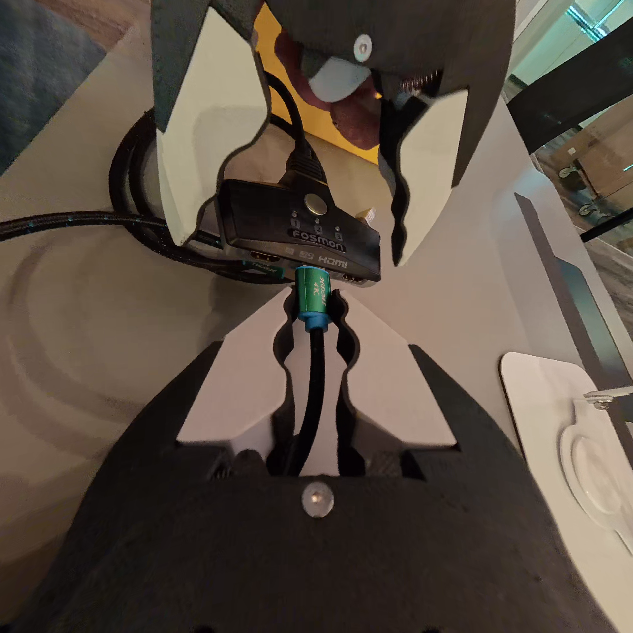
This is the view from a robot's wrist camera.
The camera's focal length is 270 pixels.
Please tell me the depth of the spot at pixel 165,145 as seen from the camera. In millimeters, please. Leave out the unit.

99

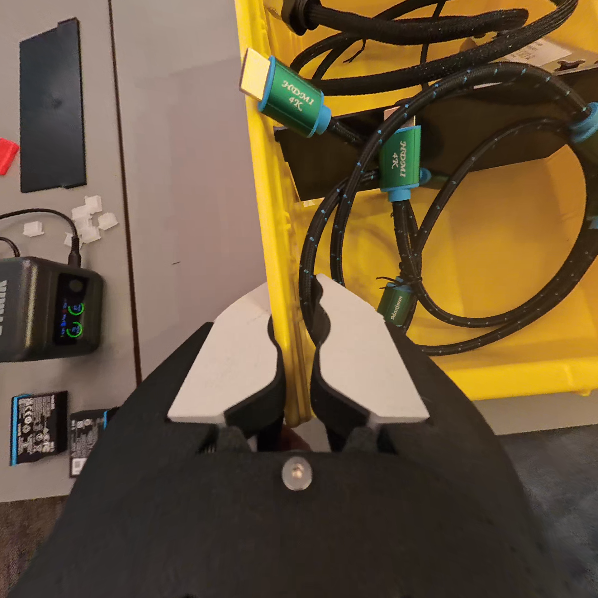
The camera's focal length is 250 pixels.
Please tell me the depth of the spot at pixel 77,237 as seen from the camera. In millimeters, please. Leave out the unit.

231

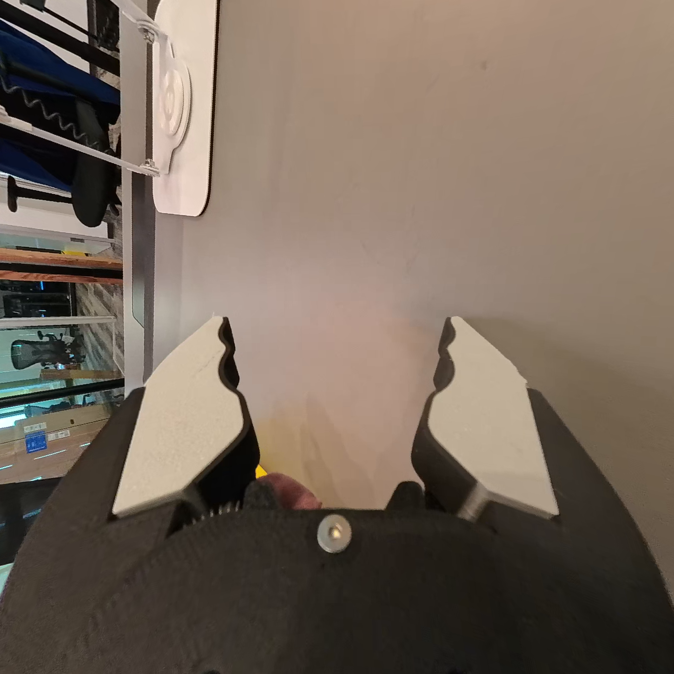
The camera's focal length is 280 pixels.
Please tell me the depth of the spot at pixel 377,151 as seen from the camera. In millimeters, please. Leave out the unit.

163

